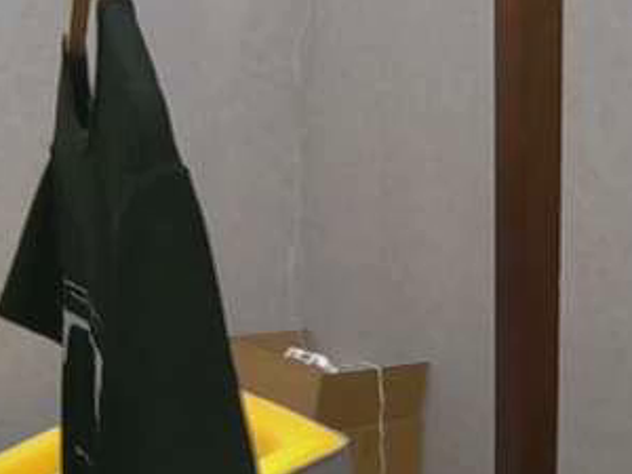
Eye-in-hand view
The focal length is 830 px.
Which one's nearer, the spot at pixel <430, 205> or the spot at pixel <481, 169>?
spot at pixel <481, 169>
I want to know how far the spot at pixel <595, 156> is from the camera. (in m)
1.52
How far off is the spot at pixel <481, 169> from the spot at pixel <41, 409> (m)?
1.30
The spot at pixel <413, 453> — depth (m)?
1.99
The spot at pixel <413, 317> and the spot at pixel <413, 453>: distance (m)?
0.34
Quick one: depth of the spot at pixel <41, 384> (m)?
2.18
Say the depth of the spot at pixel <413, 317>. (in m)
2.07
Estimate the camera's range to the spot at pixel <41, 409>. (in m)
2.18
